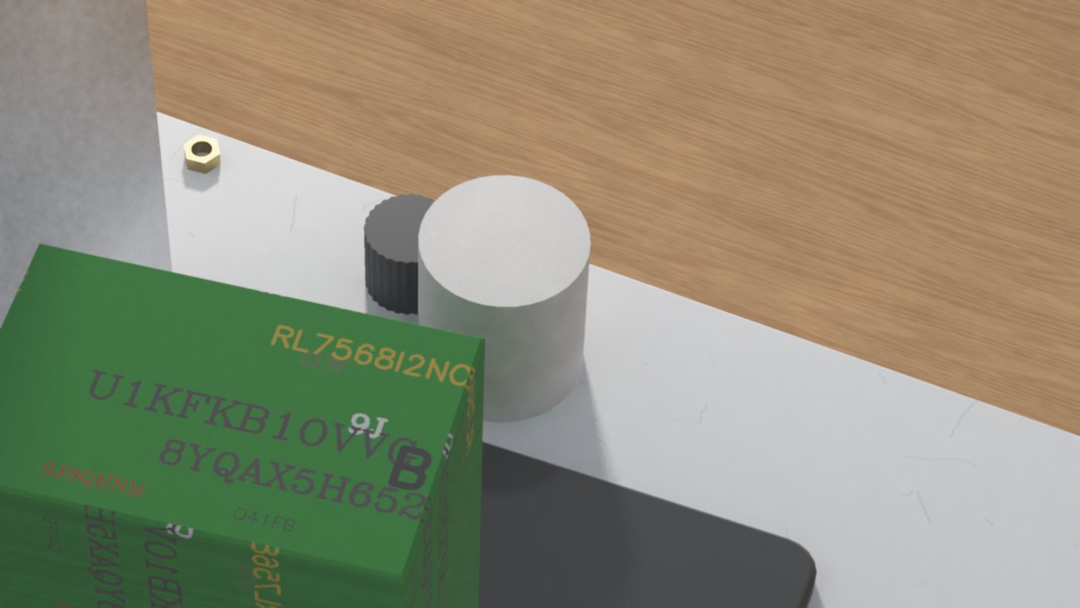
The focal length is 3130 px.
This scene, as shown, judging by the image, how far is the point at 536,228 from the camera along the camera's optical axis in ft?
2.713

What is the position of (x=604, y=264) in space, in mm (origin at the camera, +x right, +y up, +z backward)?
(38, 23, -1850)

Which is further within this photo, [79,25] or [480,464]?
[79,25]

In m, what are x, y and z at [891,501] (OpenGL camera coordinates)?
(0.094, -0.053, -0.836)

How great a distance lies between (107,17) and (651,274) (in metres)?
1.090

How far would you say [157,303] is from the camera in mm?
663

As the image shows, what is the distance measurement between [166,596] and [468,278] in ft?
0.624

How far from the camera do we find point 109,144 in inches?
31.56

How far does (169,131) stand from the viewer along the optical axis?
91.1 centimetres

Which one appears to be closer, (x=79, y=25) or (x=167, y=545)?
(x=167, y=545)

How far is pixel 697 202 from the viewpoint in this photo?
188.2 cm

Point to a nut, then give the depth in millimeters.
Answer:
(202, 147), 905 millimeters

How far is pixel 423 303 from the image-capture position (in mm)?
832

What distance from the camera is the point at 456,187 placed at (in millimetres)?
835

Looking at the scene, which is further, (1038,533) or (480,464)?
(1038,533)

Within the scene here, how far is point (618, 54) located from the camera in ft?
6.422

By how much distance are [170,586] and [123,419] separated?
36 mm

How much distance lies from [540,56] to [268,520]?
4.401 feet
